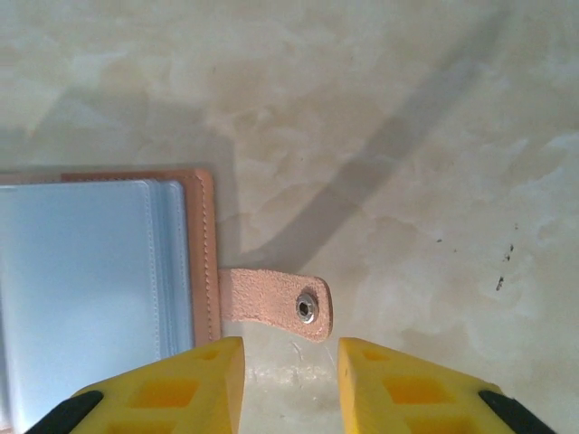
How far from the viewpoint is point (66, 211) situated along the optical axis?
133 millimetres

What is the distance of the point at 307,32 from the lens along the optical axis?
0.141m

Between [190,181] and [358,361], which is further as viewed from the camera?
[190,181]

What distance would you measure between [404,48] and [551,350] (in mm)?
145

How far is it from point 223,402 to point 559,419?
170 millimetres

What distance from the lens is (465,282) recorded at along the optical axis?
0.152 meters

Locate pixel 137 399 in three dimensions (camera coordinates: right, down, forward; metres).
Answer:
(-0.027, 0.032, 0.063)

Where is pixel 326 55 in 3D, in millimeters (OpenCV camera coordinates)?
(15, -66, 142)

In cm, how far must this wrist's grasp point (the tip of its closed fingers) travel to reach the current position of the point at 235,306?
5.8

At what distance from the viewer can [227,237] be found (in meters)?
0.145

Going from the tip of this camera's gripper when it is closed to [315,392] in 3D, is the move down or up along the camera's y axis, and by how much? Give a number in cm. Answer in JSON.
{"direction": "down", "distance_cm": 3.8}

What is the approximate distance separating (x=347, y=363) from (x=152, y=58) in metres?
0.131

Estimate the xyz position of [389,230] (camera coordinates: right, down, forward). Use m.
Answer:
(0.042, 0.004, 0.148)

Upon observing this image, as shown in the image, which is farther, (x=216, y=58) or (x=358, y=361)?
(x=216, y=58)

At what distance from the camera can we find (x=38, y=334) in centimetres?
13.5

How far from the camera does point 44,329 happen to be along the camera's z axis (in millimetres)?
135

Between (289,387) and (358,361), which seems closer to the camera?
(358,361)

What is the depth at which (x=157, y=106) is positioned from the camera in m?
0.140

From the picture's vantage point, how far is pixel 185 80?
14.0 cm

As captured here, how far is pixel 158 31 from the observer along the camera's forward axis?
138mm

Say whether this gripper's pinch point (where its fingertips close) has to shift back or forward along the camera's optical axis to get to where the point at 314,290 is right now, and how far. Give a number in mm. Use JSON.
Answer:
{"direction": "forward", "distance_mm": 47}

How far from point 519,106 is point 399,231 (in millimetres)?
73

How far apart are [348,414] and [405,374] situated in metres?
0.020

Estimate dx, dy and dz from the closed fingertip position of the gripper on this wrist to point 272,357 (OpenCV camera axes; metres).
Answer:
(-0.008, 0.022, 0.056)

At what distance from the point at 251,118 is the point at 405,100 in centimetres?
6.4
